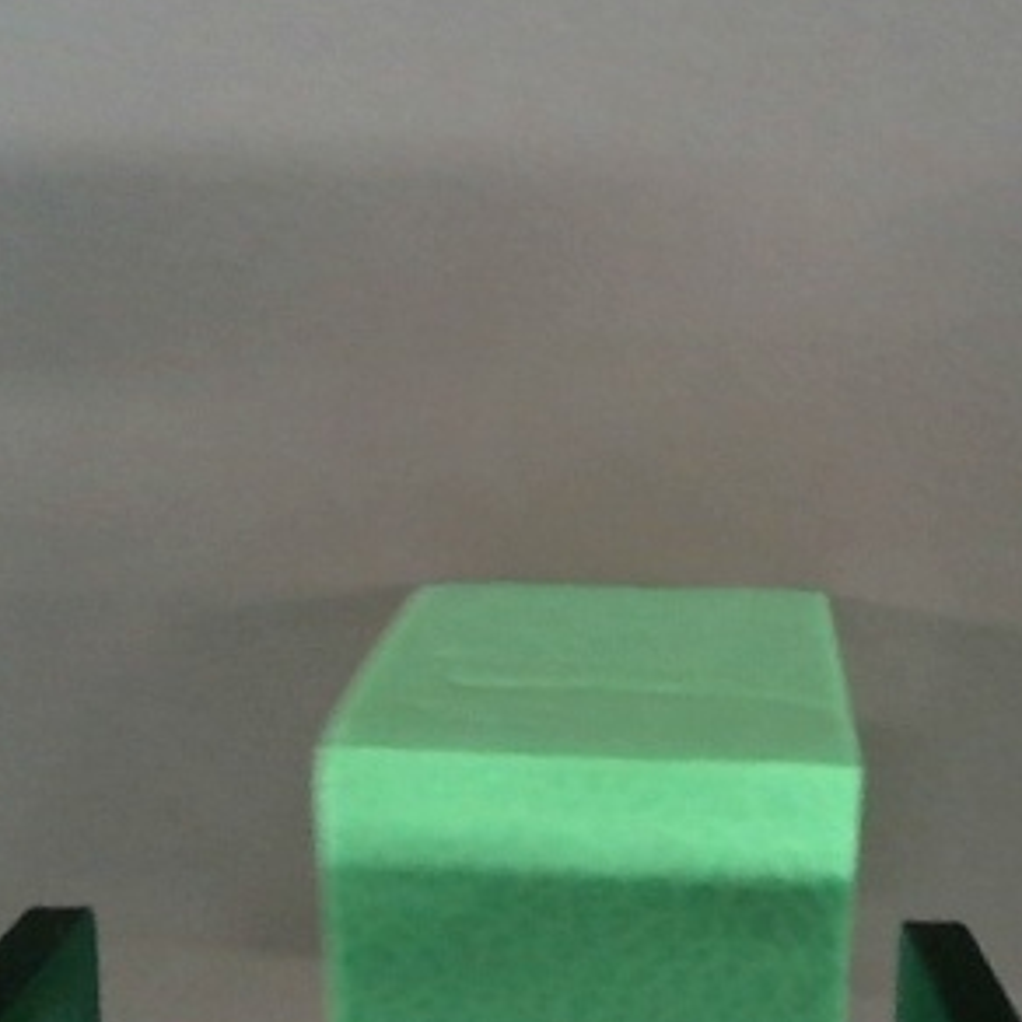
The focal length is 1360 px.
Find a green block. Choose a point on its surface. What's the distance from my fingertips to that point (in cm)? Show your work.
Where the fingertips would meet: at (499, 986), depth ≈ 16.4 cm
Green block: at (593, 789), depth ≈ 13.2 cm
Forward = object depth − fingertip depth = 13.2 − 16.4 = -3.2 cm
Right of the fingertips ≈ 1.1 cm
Down from the fingertips ≈ -3.1 cm
Straight-line distance = √(forward² + right² + down²) = √((-3.2)² + 1.1² + (-3.1)²) = 4.6 cm
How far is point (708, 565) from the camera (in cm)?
19.5
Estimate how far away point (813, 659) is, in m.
0.165
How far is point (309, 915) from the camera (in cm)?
23.1
